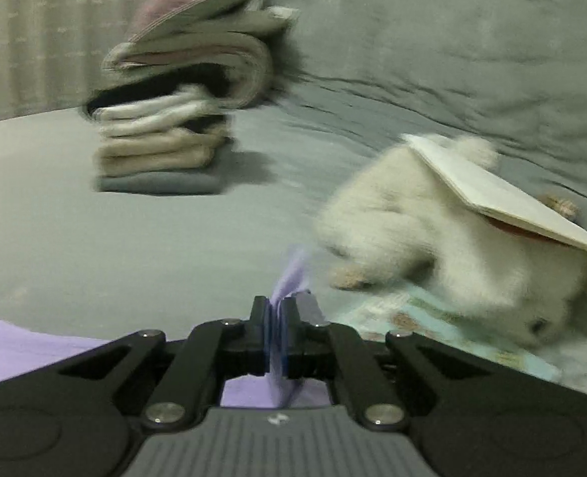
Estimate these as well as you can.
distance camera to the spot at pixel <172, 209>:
0.44 m
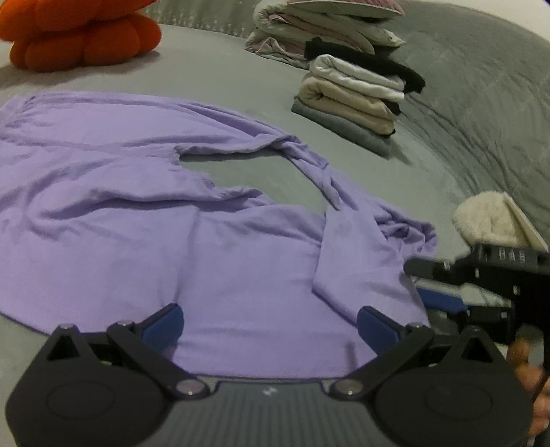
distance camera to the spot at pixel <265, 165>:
0.27 m
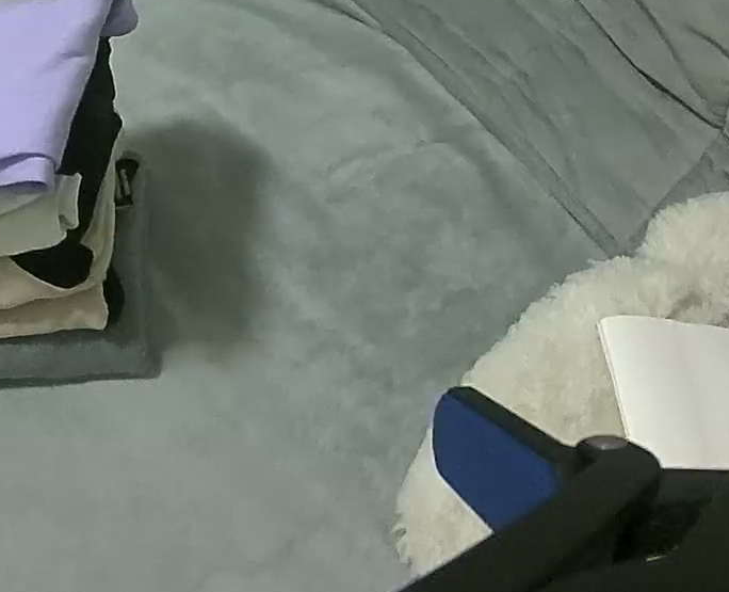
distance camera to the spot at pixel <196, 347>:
0.44 m
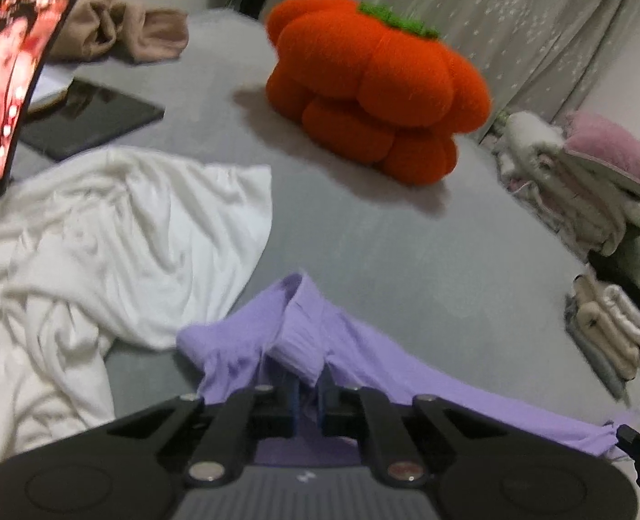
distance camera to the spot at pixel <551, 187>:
0.85 m
